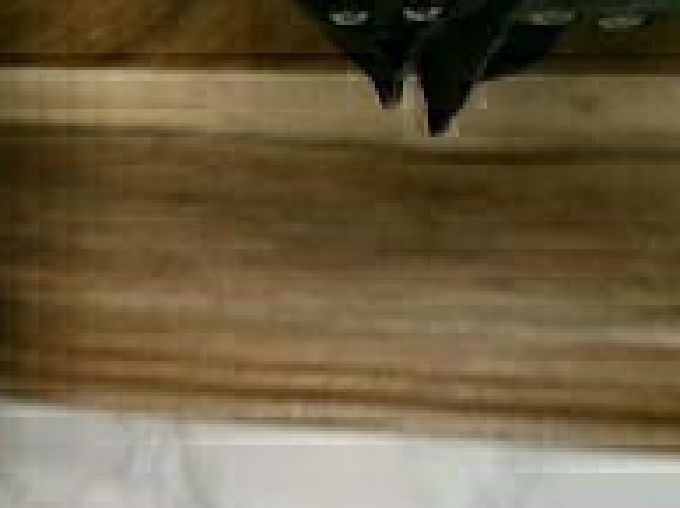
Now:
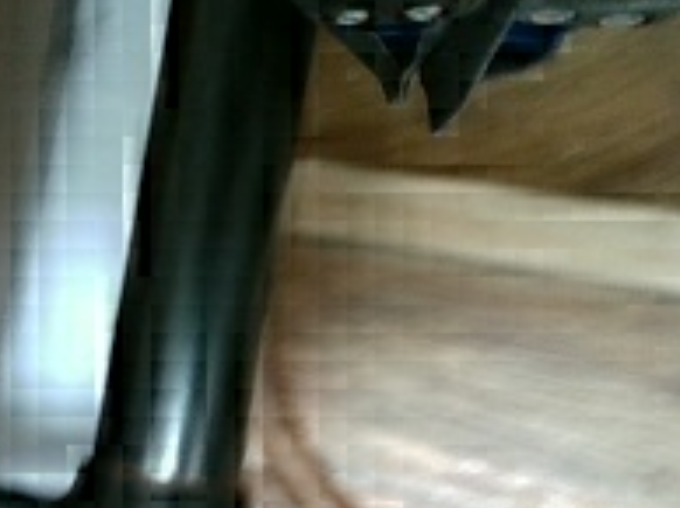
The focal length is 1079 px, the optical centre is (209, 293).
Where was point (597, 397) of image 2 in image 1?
[127, 207]
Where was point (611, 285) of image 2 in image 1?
[129, 126]
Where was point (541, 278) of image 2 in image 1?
[82, 128]
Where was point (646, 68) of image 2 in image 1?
out of view
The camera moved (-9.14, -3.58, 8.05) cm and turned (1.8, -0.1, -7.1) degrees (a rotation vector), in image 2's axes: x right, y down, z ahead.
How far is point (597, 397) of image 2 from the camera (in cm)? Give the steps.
In image 1: (127, 207)
Lens distortion: small
Corrected for the turn = (127, 207) rotated by (-1.8, 0.1, 7.1) degrees = (138, 232)
Disparity in x = 138 - 597 = -459 px
Pixels from centre = 138 - 209 = -71 px
Depth = (focal length · move right - pixels from centre · move ahead) / disparity = (1079 · (-9.14) - (-71) · 8.05) / (-459) = (-9862.06 - (-571.55)) / (-459) = -9290.51 / (-459) = 20.2 cm
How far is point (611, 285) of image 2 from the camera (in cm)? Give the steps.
In image 1: (129, 126)
Lens distortion: small
Corrected for the turn = (129, 126) rotated by (-1.8, 0.1, 7.1) degrees = (150, 152)
Disparity in x = 150 - 611 = -461 px
Pixels from centre = 150 - 209 = -59 px
Depth = (focal length · move right - pixels from centre · move ahead) / disparity = (1079 · (-9.14) - (-59) · 8.05) / (-461) = (-9862.06 - (-474.95)) / (-461) = -9387.11 / (-461) = 20.4 cm
